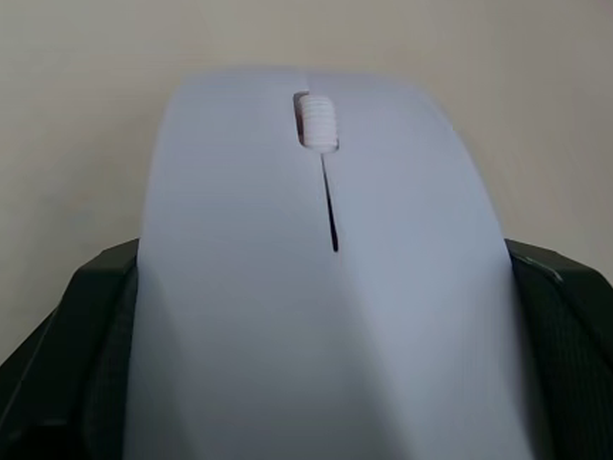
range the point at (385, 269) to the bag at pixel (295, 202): no bag visible
white mouse pixel: (328, 286)
